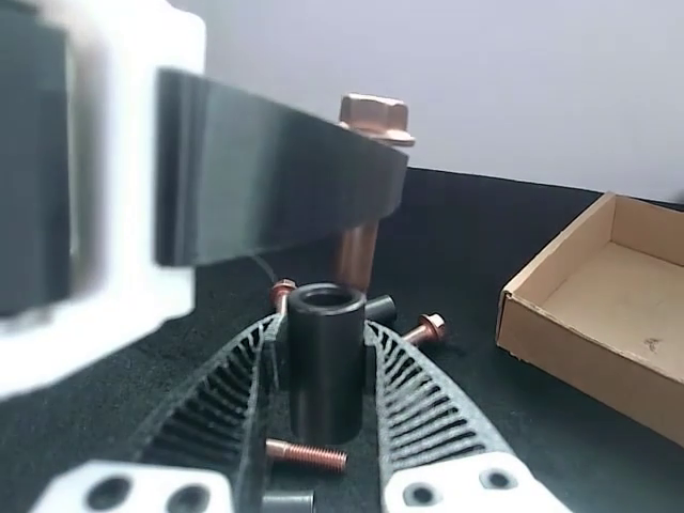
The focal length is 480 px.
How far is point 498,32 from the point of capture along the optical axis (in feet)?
1.307

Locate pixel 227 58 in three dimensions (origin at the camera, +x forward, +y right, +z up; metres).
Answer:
(0.525, -0.119, 0.206)

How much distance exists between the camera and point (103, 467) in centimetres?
7.7

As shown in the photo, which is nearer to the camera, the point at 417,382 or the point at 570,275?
the point at 417,382

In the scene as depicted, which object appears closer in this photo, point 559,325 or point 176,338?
point 559,325

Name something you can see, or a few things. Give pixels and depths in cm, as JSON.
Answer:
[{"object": "sleeve", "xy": [323, 364], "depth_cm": 11.7}]

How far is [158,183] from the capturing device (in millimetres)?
69

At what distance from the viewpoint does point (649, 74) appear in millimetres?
368

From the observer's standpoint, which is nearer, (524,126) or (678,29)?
(678,29)

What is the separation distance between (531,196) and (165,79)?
16.33 inches

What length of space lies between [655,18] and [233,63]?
0.386 metres

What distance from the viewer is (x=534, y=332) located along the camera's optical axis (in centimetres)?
25.4

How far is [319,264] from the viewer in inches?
14.37

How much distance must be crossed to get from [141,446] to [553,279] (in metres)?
0.276

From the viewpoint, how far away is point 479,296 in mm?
321

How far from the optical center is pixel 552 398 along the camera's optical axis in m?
0.252

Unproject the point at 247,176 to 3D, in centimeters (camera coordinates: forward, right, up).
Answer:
(7.7, -1.4, 1.1)
